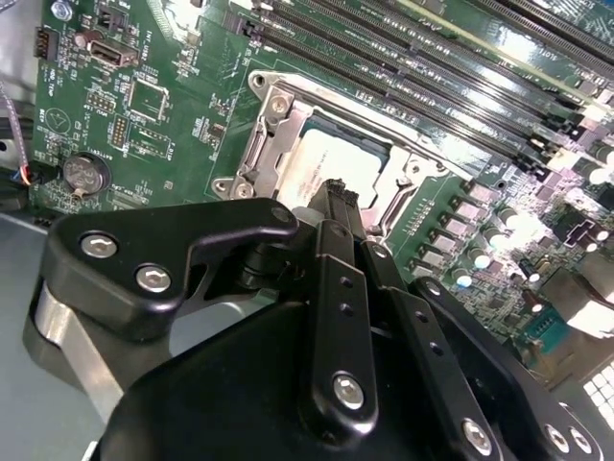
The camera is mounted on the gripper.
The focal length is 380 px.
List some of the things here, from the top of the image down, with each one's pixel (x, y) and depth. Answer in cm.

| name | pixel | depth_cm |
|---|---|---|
| black memory slot | [353, 20] | 15.2 |
| black memory slot | [574, 35] | 14.6 |
| black memory slot | [269, 36] | 15.7 |
| black memory slot | [396, 36] | 15.4 |
| black memory slot | [553, 40] | 14.7 |
| black memory slot | [407, 77] | 16.2 |
| green computer motherboard | [148, 103] | 17.7 |

